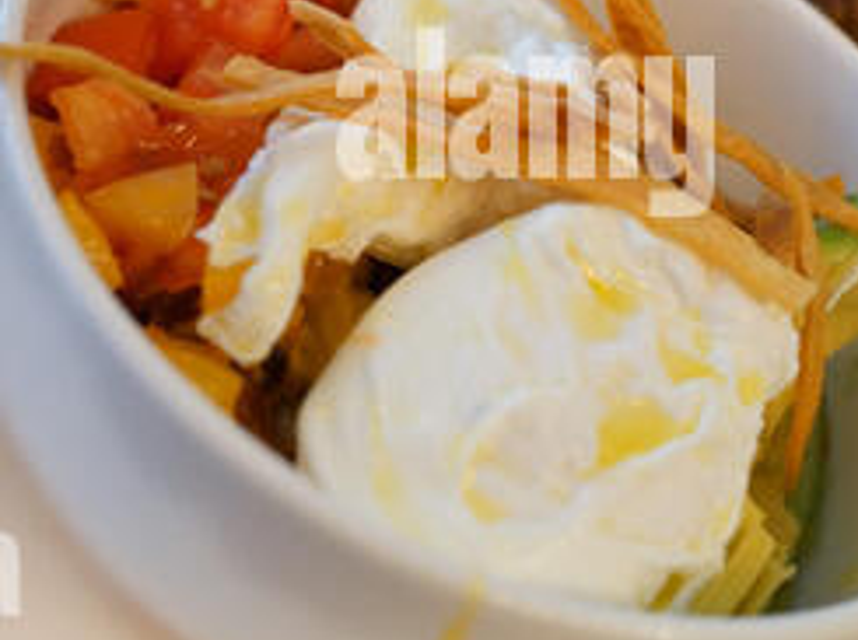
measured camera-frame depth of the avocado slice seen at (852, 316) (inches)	15.9
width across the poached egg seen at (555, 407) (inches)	2.7
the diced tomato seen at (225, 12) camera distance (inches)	15.7
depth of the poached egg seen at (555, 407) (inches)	13.9
